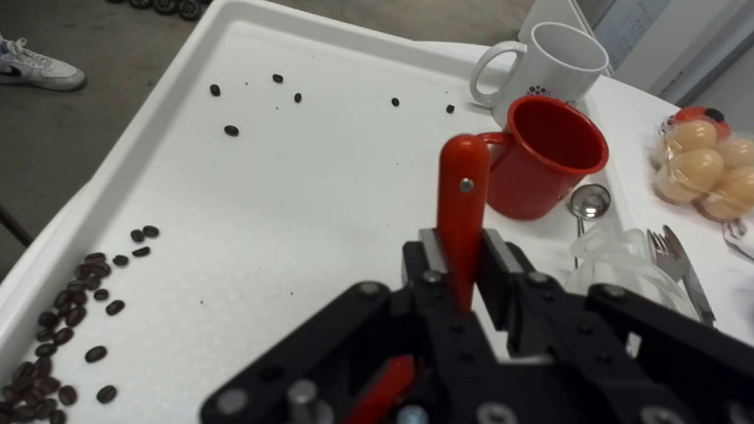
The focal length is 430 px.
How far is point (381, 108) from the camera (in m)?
0.448
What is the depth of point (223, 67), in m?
0.433
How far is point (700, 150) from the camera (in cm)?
43.3
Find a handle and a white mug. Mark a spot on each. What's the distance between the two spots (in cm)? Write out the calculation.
Handle: at (509, 46), depth ≈ 42.3 cm
White mug: at (564, 50), depth ≈ 44.1 cm
Offset in the image plane ≈ 6.1 cm
Depth offset = 44.1 - 42.3 = 1.8 cm
Total distance = √(offset in the image plane² + depth offset²) = √(6.1² + 1.8²) = 6.4 cm
